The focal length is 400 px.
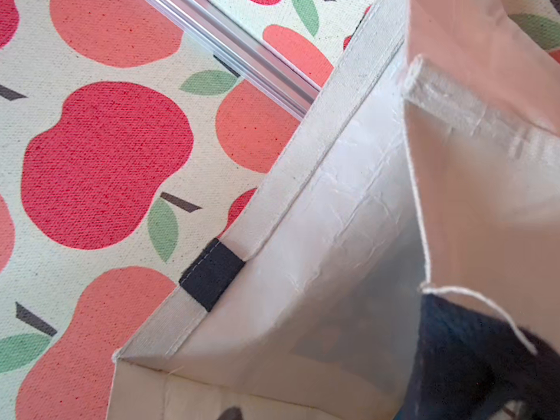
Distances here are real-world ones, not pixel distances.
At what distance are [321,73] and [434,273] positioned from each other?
44.8cm

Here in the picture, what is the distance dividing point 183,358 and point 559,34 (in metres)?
0.344

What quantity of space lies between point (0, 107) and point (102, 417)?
1.066 feet

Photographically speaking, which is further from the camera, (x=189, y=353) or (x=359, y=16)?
(x=359, y=16)

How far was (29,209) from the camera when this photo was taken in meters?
0.493

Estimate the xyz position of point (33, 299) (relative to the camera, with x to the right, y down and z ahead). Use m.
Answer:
(-0.245, 0.086, 0.485)

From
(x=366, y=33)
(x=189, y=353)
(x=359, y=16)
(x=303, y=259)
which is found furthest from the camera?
(x=359, y=16)

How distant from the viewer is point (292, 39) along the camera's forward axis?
48.5 cm

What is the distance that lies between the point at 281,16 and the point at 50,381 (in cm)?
44.0

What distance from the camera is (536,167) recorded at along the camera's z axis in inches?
4.33

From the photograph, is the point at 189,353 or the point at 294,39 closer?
the point at 189,353

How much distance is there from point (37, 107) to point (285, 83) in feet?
0.890

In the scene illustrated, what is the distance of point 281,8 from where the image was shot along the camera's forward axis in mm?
452

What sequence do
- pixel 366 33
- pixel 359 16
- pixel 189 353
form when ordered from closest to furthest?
pixel 366 33 → pixel 189 353 → pixel 359 16

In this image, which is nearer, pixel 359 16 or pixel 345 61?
pixel 345 61

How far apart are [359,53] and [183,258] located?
376 mm

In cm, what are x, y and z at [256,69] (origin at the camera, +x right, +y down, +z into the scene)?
(-2.4, -17.0, 53.4)

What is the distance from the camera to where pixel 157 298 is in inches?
19.95

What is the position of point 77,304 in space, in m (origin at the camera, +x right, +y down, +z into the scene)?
(-0.208, 0.095, 0.492)

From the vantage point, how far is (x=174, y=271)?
514mm

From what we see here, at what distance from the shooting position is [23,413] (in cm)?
47.4

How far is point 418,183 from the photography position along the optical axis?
3.96 inches

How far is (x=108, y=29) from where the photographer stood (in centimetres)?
52.7
